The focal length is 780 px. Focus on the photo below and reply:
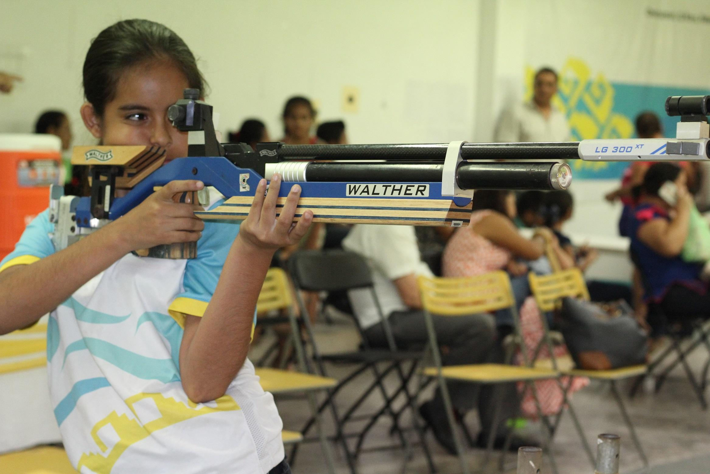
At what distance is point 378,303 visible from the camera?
356 cm

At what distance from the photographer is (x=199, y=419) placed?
3.39 ft

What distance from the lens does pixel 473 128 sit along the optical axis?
755cm

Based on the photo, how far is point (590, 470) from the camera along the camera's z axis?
3.28 meters

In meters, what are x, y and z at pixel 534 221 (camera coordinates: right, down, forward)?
(1.13, -0.10, 4.89)

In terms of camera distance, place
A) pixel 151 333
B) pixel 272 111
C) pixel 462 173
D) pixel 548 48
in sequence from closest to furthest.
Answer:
pixel 462 173
pixel 151 333
pixel 272 111
pixel 548 48

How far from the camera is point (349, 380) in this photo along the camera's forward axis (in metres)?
3.43

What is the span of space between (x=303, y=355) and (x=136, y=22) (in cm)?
217

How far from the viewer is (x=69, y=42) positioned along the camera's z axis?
196 inches

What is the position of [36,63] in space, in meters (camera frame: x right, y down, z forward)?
(-2.02, -1.10, 4.92)

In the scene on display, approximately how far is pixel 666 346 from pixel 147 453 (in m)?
5.91

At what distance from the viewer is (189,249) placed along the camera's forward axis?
1081 mm

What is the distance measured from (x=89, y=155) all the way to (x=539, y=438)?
3.13m

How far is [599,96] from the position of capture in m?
7.91

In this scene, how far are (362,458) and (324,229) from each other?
204 cm

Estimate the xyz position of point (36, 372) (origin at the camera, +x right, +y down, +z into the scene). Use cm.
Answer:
(-69, 29, 168)

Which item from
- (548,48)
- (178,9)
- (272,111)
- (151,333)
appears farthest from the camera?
(548,48)

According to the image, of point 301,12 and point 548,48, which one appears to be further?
point 548,48

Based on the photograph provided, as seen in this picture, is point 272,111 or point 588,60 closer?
point 272,111

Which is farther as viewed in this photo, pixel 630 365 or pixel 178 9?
pixel 178 9

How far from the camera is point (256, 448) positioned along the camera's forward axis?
1.06m

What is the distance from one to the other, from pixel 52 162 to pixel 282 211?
6.40 ft

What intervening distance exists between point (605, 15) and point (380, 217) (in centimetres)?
780
